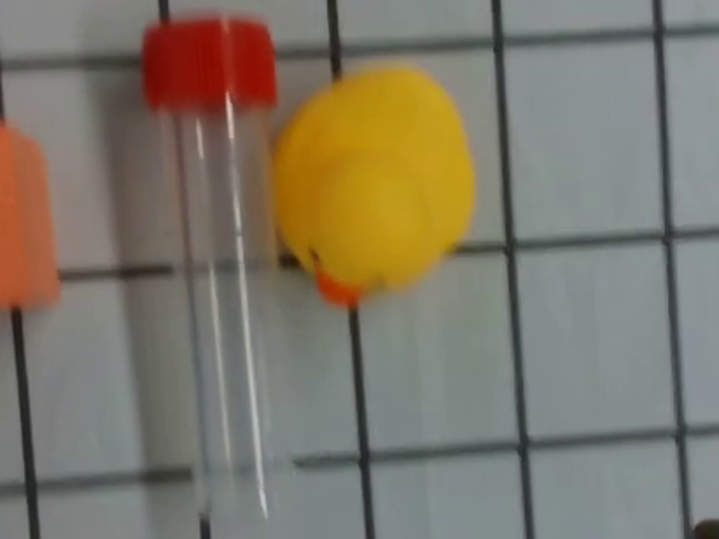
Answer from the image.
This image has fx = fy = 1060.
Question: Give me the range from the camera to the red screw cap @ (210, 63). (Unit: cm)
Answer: Around 24.8 centimetres.

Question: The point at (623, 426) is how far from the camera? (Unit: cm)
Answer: Around 27.8 centimetres.

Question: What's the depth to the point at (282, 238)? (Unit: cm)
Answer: Around 27.0 centimetres.

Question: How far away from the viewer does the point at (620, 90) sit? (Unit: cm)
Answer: Around 28.2 centimetres.

